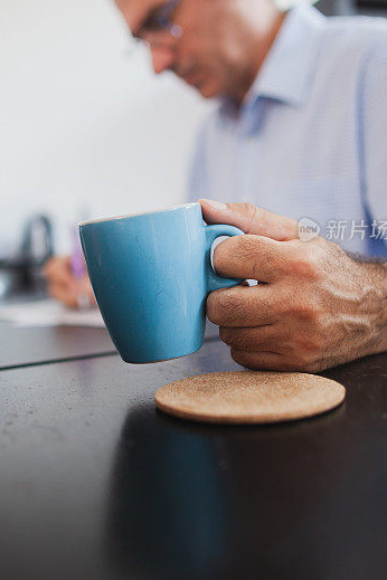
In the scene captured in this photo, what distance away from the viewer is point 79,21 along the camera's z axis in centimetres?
195

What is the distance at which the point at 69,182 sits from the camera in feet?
6.59

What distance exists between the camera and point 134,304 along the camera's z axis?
0.40 metres

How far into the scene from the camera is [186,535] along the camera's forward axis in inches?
9.2

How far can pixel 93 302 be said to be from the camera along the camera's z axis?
1021 mm

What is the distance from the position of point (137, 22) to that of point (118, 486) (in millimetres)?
1115

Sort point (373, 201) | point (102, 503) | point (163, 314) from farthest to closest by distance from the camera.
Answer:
point (373, 201) > point (163, 314) > point (102, 503)

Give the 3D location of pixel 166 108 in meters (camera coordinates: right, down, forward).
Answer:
(-0.10, -0.67, 2.09)

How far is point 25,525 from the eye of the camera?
0.25m

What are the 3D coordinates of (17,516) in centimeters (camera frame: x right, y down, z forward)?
(-8, 10, 26)

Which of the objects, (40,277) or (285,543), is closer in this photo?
(285,543)

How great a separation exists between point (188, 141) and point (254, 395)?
1864mm

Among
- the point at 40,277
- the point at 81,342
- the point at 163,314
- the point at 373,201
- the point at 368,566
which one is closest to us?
the point at 368,566

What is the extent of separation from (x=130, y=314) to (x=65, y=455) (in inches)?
4.6

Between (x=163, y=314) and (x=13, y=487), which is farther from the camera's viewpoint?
(x=163, y=314)

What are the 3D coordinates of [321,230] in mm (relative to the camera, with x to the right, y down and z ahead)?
(217, -102, 984)

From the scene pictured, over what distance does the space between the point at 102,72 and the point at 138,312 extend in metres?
1.80

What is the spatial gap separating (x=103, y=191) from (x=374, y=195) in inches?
49.2

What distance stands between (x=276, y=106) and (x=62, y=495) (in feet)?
3.29

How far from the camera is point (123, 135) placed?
2047 mm

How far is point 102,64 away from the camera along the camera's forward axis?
6.53 ft

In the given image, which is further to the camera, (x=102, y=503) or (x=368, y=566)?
(x=102, y=503)

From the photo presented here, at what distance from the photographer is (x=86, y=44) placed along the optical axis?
1.97 m
